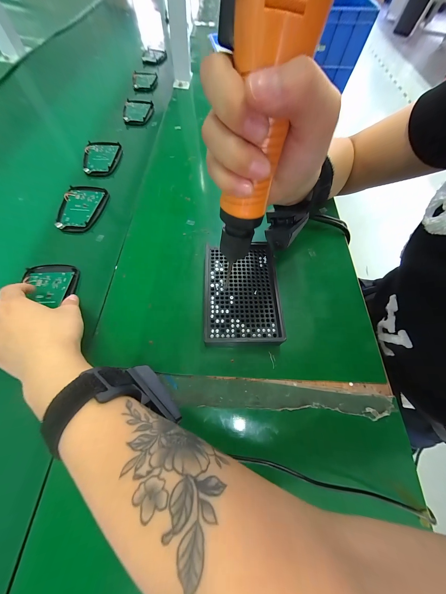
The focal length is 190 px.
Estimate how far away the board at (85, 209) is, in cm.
31.3
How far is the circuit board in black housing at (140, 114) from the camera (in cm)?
44.2
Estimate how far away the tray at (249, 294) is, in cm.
25.3
